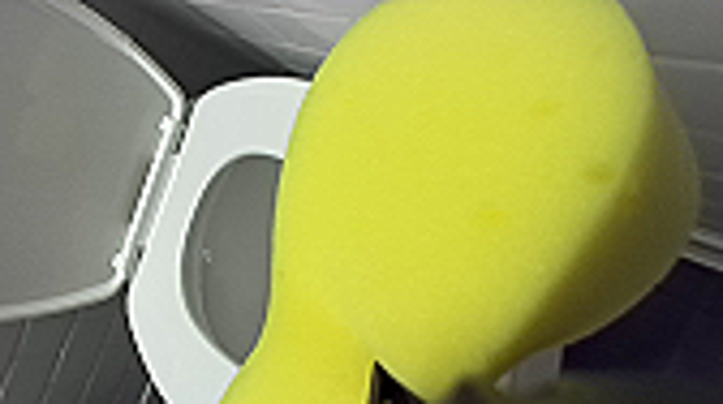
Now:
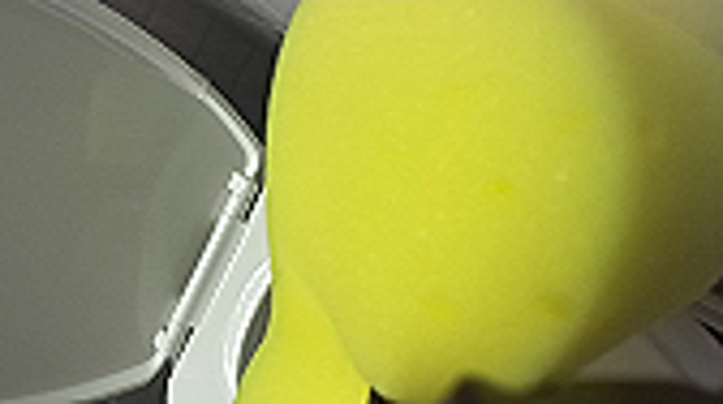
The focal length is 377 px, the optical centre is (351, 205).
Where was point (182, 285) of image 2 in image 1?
[131, 213]
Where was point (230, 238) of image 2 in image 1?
[164, 168]
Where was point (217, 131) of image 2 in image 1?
[144, 80]
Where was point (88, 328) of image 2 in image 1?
[53, 249]
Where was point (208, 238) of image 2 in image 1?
[148, 170]
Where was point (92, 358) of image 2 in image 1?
[59, 276]
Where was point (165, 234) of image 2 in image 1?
[111, 167]
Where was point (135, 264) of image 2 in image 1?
[88, 193]
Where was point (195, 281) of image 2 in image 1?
[140, 206]
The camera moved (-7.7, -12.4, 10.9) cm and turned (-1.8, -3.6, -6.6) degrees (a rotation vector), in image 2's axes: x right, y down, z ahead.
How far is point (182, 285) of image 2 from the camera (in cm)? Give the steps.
Same point in image 1: (131, 213)
Lens distortion: small
Corrected for the turn = (131, 213) rotated by (1.8, 3.6, 6.6) degrees = (163, 178)
Disparity in y = 178 - 285 = -107 px
Pixels from centre = 178 - 205 = -27 px
Depth = (focal length * move down - pixels from centre * move ahead) / disparity = (377 * (-12.4) - (-27) * 10.9) / (-107) = (-4674.8 - (-294.3)) / (-107) = -4380.5 / (-107) = 40.9 cm
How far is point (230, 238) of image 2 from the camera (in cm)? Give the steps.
Same point in image 1: (164, 168)
Lens distortion: small
Corrected for the turn = (164, 168) rotated by (1.8, 3.6, 6.6) degrees = (198, 138)
Disparity in y = 138 - 238 = -100 px
Pixels from centre = 138 - 205 = -67 px
Depth = (focal length * move down - pixels from centre * move ahead) / disparity = (377 * (-12.4) - (-67) * 10.9) / (-100) = (-4674.8 - (-730.3)) / (-100) = -3944.5 / (-100) = 39.4 cm
